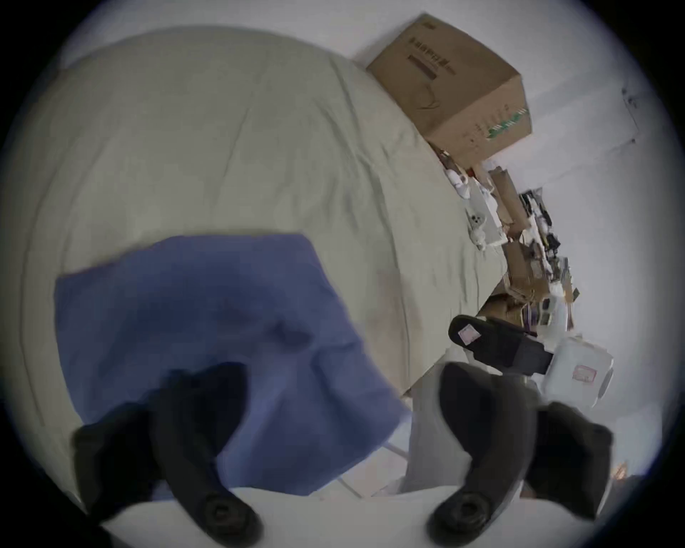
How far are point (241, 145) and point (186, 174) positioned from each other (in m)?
0.073

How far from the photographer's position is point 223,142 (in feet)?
0.550

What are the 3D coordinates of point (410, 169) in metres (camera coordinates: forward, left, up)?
(0.400, -0.152, 0.236)

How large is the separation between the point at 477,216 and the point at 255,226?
68.1 centimetres

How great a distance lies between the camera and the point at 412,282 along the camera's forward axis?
278 millimetres

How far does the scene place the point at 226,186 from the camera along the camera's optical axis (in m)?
0.160

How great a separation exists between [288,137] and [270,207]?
0.121 m

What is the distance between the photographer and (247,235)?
161 mm

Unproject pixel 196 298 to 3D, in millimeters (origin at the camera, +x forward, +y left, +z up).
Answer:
(118, 103, -17)

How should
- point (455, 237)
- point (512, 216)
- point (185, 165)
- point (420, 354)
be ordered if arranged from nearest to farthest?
1. point (185, 165)
2. point (420, 354)
3. point (455, 237)
4. point (512, 216)

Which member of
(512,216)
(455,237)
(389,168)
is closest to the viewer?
(389,168)

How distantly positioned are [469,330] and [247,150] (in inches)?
12.67

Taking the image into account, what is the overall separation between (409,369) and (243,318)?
0.671 feet

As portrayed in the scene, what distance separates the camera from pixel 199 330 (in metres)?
0.113

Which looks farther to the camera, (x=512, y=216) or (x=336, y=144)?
(x=512, y=216)

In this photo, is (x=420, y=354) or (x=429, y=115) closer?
(x=420, y=354)

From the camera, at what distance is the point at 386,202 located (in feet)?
0.975

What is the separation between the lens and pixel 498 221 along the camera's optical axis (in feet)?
2.248

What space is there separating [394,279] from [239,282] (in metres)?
0.185

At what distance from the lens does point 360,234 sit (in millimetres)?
243

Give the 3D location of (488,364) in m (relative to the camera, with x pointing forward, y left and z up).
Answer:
(0.177, -0.166, -0.101)

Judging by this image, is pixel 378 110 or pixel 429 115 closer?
pixel 378 110

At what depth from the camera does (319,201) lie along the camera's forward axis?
0.723ft
